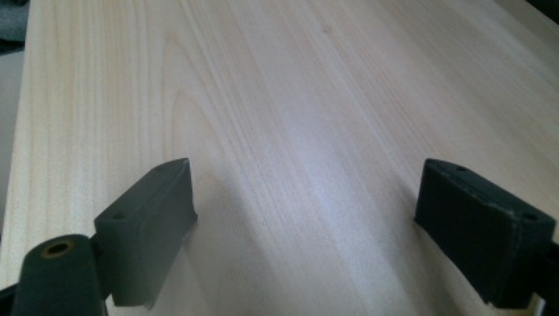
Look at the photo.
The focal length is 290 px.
> What's the z-distance of the point at 208,26 from the camera, in meters? Reply in plain English.
As far as I can tell, the point at 208,26 is 0.153m from the camera.
> Pick the farther one: the point at 152,140 or the point at 219,249. Reply in plain English.
From the camera's viewpoint, the farther of the point at 152,140 and the point at 219,249 is the point at 152,140.
> how about the point at 332,170, is it farther than 0.052m from the camera
Reply YES or NO.
YES.
> depth of the point at 282,146
(Unit: meters) Reply in plain English.
In this image, the depth of the point at 282,146 is roughly 0.116m.
> Distance of the point at 152,140 relative to the point at 208,26, in meters? Reply in plain English.
The direct distance between the point at 208,26 and the point at 152,140 works out to 0.073m.
